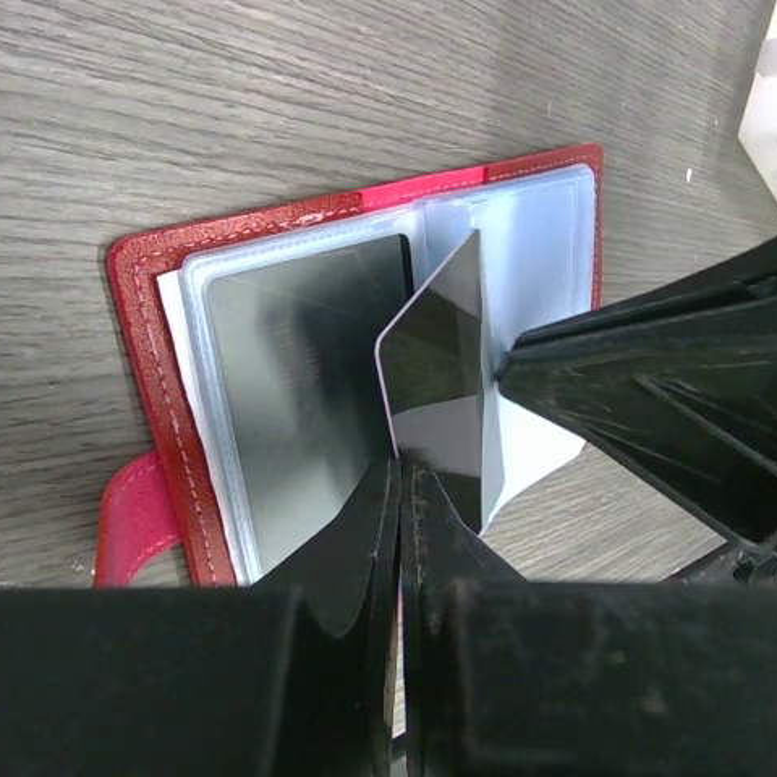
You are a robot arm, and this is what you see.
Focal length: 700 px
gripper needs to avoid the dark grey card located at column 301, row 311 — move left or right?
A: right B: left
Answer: A
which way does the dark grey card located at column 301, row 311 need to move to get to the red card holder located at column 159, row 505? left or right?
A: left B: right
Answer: A
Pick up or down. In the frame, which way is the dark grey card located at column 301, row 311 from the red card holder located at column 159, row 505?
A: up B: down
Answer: A
